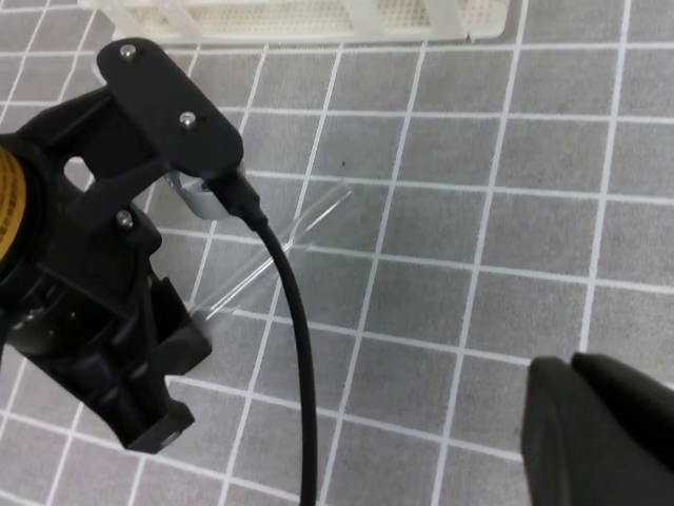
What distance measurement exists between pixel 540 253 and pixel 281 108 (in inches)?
6.39

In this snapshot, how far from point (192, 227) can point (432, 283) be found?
13.8 centimetres

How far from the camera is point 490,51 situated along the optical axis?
32.2 cm

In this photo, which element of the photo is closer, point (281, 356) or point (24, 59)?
point (281, 356)

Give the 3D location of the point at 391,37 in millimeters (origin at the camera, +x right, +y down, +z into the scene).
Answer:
(35, -123, 341)

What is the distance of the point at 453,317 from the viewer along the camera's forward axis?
285 mm

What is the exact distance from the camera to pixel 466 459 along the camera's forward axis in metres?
0.265

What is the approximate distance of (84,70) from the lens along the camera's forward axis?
1.379ft

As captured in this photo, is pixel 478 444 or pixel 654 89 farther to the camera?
pixel 654 89

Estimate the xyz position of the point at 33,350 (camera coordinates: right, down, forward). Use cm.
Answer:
(-9.9, 2.7, 21.8)

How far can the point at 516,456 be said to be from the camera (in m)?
0.258

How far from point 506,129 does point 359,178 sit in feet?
0.242

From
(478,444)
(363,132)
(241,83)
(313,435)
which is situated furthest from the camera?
(241,83)

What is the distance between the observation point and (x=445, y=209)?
303 millimetres

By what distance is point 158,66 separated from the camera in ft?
0.708

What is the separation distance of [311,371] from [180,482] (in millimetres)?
82

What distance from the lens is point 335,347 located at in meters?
0.300

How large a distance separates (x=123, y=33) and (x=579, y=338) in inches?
12.69

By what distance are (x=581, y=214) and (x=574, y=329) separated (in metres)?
0.051

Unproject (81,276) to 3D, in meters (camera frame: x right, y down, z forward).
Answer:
(-0.077, 0.002, 0.204)

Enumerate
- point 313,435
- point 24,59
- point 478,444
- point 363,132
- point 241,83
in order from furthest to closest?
point 24,59
point 241,83
point 363,132
point 313,435
point 478,444

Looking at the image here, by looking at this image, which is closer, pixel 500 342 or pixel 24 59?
pixel 500 342

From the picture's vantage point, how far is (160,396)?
0.774 feet
